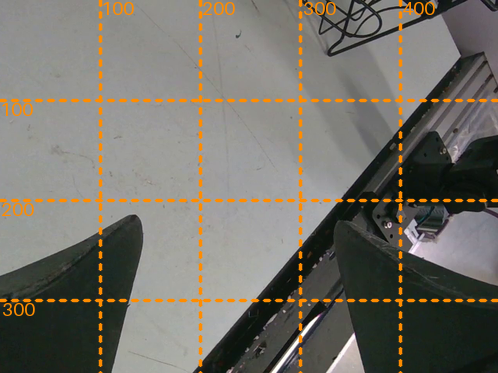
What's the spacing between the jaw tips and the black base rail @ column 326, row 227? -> 32.9 centimeters
